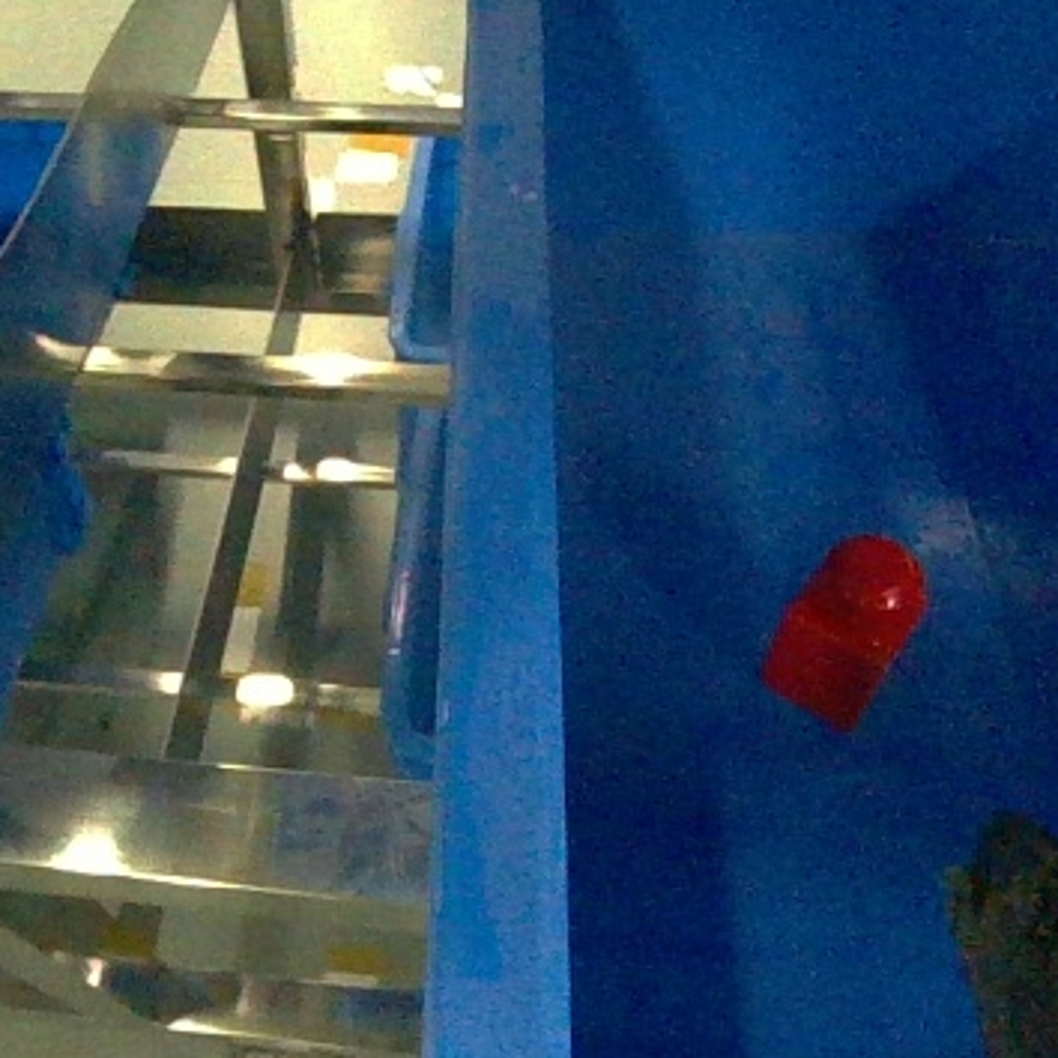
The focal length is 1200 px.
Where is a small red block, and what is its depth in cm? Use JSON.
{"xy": [850, 629], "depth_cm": 33.2}
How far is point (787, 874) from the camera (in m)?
0.334
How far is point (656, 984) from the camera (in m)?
0.315
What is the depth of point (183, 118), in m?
0.701
